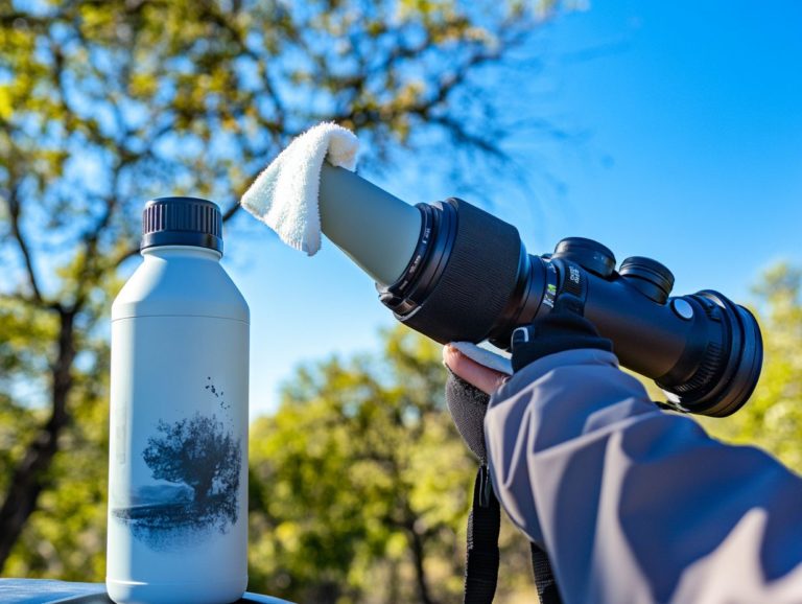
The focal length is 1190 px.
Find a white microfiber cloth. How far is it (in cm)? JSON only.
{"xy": [300, 184], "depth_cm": 65.1}
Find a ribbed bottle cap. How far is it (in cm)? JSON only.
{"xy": [182, 224], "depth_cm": 68.4}
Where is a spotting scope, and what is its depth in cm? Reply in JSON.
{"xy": [523, 287], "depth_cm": 71.7}
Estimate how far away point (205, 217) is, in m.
0.692
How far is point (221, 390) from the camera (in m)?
0.675
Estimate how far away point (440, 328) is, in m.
0.700
